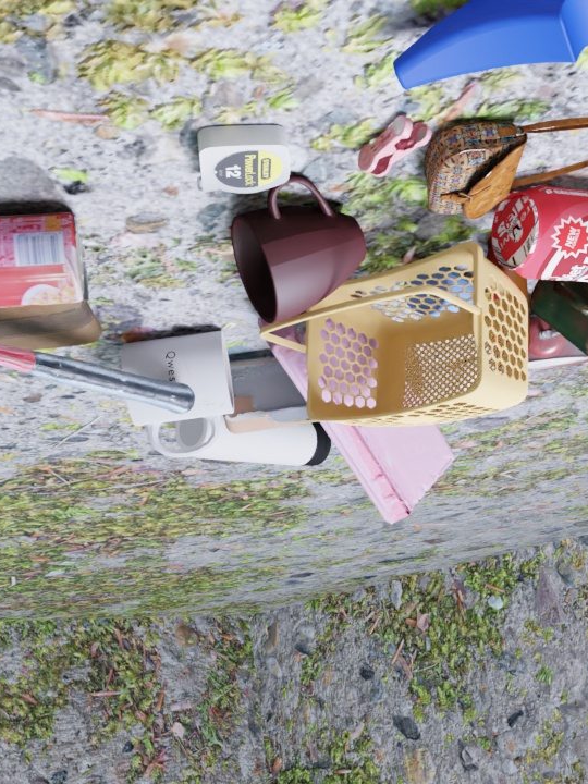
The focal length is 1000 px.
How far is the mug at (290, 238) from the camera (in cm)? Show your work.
Edge pixels: (251, 303), (357, 221)
Real span ≈ 10.3 cm
Span in the image = √((357 − 251)² + (303 − 221)²) = 134 px
Depth = focal length × real span / span in the image = 1000 × 10.3 / 134 = 76.9 cm
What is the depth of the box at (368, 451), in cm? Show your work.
Edge pixels: (271, 343), (393, 523)
Real span ≈ 21.3 cm
Span in the image = √((393 − 271)² + (523 − 343)²) = 217 px
Depth = focal length × real span / span in the image = 1000 × 21.3 / 217 = 98.2 cm
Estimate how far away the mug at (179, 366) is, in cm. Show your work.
Edge pixels: (177, 336), (177, 457)
Real span ≈ 12.1 cm
Span in the image = 457 − 336 = 121 px
Depth = focal length × real span / span in the image = 1000 × 12.1 / 121 = 100.0 cm
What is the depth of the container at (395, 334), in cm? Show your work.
Edge pixels: (304, 392), (529, 316)
Real span ≈ 19.7 cm
Span in the image = √((529 − 304)² + (392 − 316)²) = 237 px
Depth = focal length × real span / span in the image = 1000 × 19.7 / 237 = 83.1 cm
